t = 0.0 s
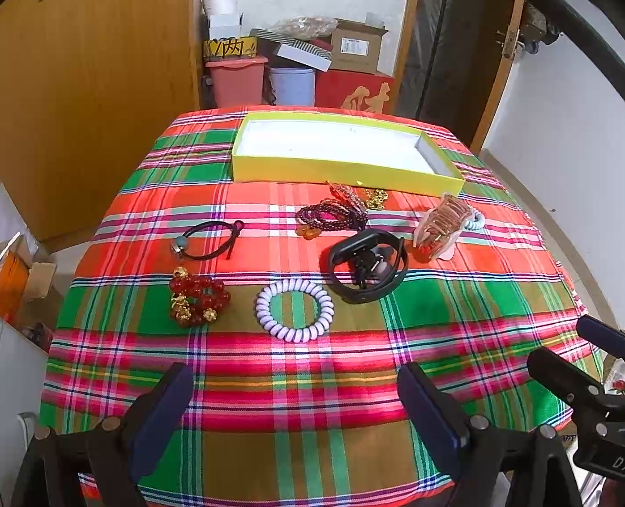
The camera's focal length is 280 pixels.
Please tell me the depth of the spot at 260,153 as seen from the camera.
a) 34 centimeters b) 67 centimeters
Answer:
a
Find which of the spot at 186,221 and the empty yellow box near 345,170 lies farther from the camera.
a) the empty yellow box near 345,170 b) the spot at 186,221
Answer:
a
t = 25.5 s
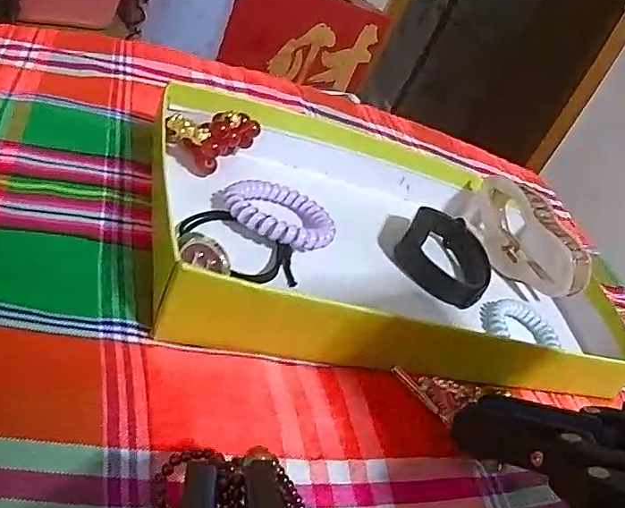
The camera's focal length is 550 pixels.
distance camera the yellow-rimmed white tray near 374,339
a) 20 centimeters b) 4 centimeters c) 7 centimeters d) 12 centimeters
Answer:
a
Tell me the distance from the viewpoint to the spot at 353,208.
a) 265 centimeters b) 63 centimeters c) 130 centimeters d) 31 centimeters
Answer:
d
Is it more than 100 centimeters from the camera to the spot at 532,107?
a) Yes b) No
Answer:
a
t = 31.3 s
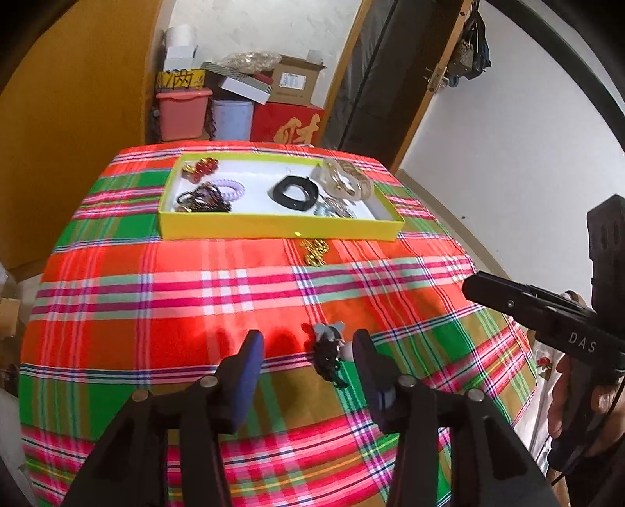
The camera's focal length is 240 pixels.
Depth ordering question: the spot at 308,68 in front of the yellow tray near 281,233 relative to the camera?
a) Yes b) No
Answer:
b
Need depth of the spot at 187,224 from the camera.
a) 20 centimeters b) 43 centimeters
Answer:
a
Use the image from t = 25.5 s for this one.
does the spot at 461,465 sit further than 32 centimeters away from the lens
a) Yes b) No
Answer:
b
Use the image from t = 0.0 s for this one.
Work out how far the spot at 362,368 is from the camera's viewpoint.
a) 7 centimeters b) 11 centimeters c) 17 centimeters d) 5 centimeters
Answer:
c
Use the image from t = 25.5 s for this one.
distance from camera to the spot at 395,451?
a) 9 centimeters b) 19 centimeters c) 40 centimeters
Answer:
b
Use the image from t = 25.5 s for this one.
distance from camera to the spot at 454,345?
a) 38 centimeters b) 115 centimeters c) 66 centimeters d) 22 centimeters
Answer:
d
